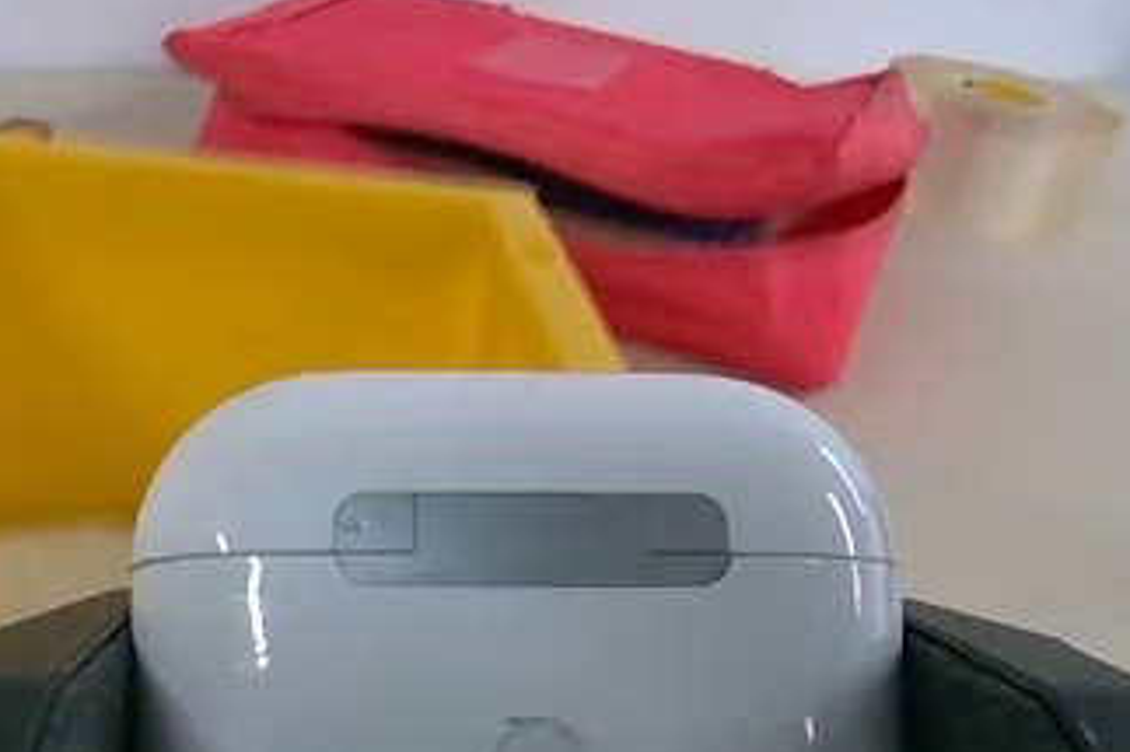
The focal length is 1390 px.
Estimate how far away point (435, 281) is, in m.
0.268
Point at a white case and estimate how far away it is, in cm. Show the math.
Pixel: (519, 655)
Opposite edges: (145, 708), (897, 708)
Apparent span = 897 − 145 = 752 px
True span ≈ 4.8 cm
Depth = focal length × true span ÷ apparent span = 1390 × 4.8 ÷ 752 = 8.9 cm
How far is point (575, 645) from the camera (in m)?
0.086
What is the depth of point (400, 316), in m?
0.271
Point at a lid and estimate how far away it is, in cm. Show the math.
Pixel: (589, 480)
Opposite edges: (160, 473), (870, 484)
Apparent span = √((870 − 160)² + (484 − 473)²) = 710 px
True span ≈ 4.5 cm
Depth = focal length × true span ÷ apparent span = 1390 × 4.5 ÷ 710 = 8.8 cm
